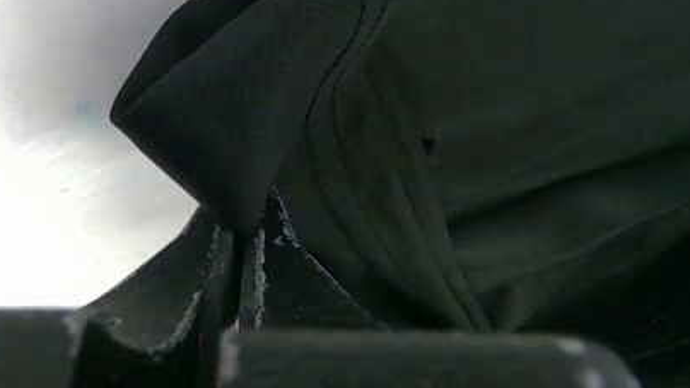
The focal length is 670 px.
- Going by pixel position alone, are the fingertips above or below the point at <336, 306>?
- Above
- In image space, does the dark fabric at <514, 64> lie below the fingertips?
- No
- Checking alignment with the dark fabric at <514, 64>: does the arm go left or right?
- Right
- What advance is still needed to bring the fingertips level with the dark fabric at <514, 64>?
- 0.049 m
